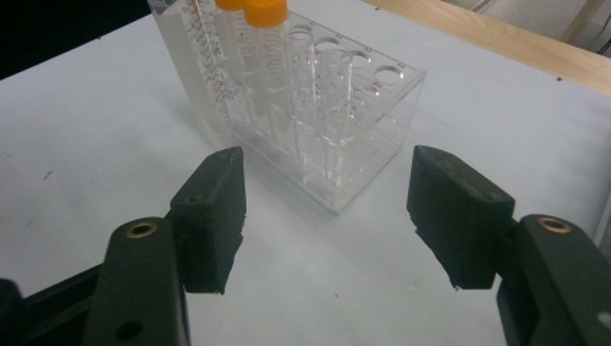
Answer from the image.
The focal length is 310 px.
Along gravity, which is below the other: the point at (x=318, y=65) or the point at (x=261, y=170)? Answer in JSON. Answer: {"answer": "point at (x=261, y=170)"}
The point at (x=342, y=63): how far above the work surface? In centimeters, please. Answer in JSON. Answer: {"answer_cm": 7.0}
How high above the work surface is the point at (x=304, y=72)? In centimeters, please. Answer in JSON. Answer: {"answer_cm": 6.9}
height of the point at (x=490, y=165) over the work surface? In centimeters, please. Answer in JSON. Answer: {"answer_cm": 0.0}
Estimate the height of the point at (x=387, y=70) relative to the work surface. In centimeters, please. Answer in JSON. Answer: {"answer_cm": 7.0}
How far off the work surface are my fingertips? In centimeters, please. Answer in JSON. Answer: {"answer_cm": 9.6}
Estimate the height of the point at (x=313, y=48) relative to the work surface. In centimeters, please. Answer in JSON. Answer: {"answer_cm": 6.9}
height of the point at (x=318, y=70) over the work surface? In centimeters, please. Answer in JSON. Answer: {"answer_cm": 7.0}
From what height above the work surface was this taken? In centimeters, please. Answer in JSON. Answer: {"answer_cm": 19.2}
